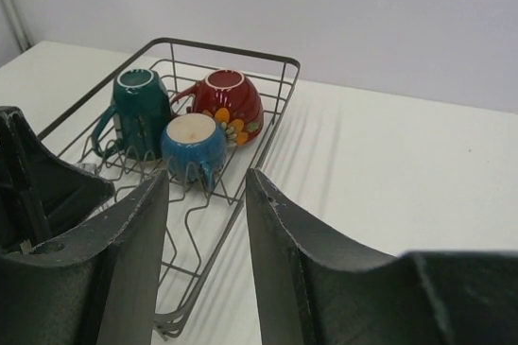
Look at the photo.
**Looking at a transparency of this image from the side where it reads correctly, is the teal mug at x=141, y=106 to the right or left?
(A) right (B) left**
(B) left

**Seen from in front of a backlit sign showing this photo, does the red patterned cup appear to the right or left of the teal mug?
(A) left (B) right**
(B) right

